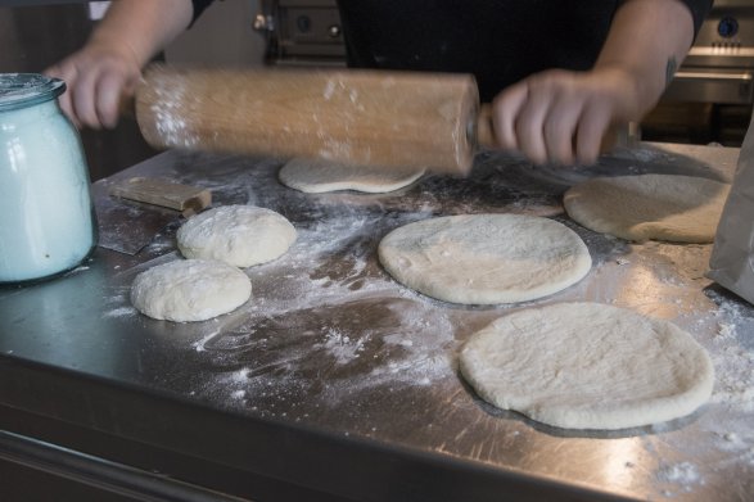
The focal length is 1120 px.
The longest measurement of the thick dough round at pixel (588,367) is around 17.5 cm.
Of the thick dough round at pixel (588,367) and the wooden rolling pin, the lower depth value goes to the thick dough round.
